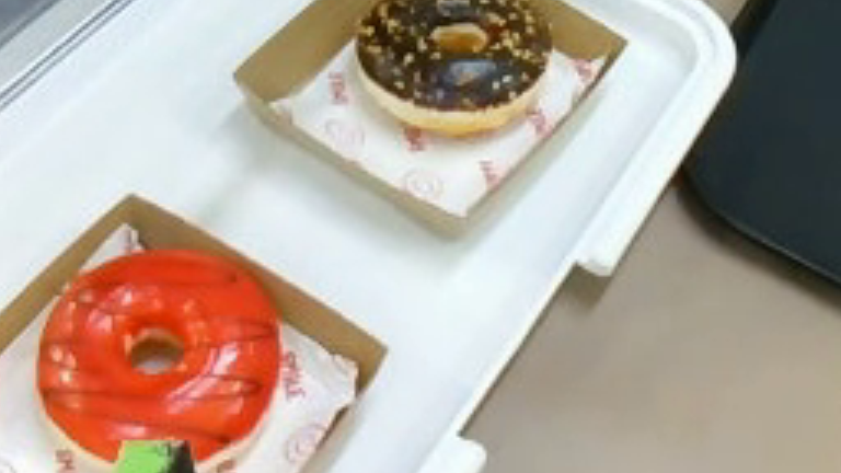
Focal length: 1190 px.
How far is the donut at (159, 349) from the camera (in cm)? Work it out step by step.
Real size ≈ 9.2 cm
Edges: (41, 350), (281, 359)
Size in the image = √((281 − 41)² + (359 − 350)²) = 240 px
Depth = focal length × real size ÷ size in the image = 1190 × 9.2 ÷ 240 = 45.6 cm
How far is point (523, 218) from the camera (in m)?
0.525
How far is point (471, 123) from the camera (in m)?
0.535
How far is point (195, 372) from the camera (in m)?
0.426
